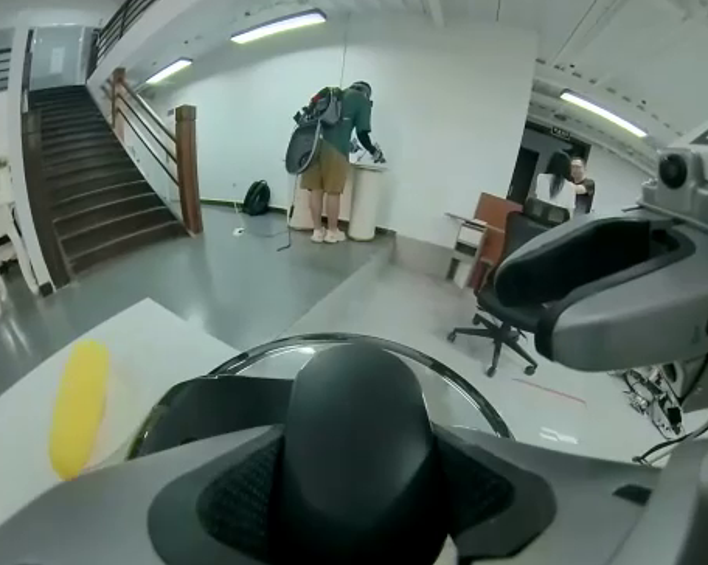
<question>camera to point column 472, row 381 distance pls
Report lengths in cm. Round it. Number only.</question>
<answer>128</answer>
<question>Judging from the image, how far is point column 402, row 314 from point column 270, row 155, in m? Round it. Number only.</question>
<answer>2.75</answer>
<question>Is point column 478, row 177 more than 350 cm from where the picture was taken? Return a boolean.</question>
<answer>false</answer>
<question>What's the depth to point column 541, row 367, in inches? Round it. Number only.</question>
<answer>56</answer>
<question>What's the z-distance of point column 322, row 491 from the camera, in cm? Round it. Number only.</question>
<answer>7</answer>
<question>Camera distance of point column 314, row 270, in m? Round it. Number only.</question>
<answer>1.71</answer>
